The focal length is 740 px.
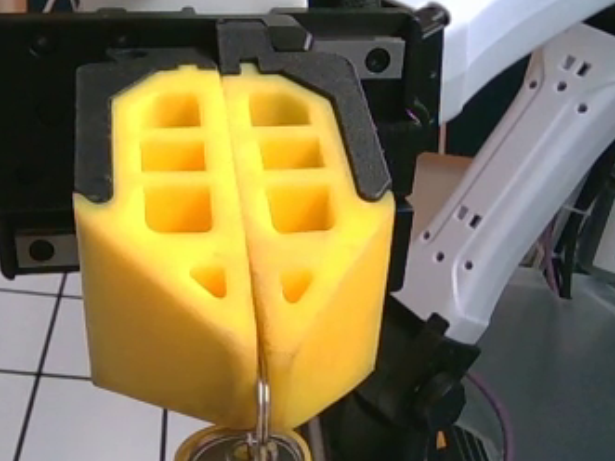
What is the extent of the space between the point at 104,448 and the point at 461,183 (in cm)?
30.4

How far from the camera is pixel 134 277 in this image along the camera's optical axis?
0.10m

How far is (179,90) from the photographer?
13.0 cm

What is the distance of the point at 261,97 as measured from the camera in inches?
5.21

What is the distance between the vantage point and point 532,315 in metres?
0.76

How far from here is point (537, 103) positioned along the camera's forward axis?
1.446 feet

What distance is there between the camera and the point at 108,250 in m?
0.10

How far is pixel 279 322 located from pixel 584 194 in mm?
698

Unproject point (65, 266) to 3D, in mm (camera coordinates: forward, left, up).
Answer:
(179, 60, -9)

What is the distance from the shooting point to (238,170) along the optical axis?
0.12m

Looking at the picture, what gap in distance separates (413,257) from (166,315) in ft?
1.22

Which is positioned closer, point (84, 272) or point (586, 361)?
point (84, 272)

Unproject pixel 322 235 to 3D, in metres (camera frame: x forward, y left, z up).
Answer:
(0.110, -0.002, -0.001)

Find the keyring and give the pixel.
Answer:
(262, 430)

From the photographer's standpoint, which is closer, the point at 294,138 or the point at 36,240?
the point at 294,138

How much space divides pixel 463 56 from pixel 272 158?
21.2 centimetres

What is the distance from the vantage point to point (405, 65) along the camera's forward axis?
0.597 feet
